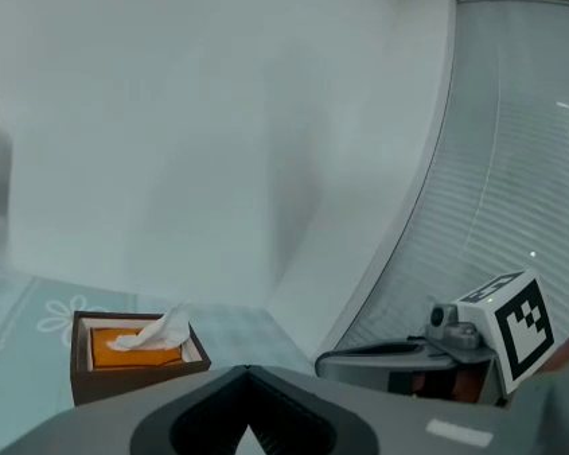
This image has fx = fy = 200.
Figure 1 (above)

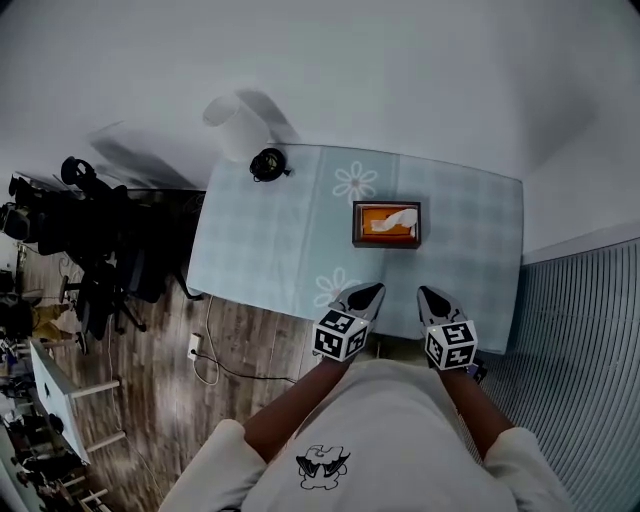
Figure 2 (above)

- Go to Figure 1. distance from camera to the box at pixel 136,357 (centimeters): 19.2
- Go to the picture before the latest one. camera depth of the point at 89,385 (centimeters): 12.9
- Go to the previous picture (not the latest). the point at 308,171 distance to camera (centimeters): 69.2
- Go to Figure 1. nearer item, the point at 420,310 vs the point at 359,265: point at 420,310
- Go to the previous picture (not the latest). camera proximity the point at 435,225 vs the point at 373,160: point at 435,225
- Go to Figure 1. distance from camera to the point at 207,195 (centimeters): 51.7
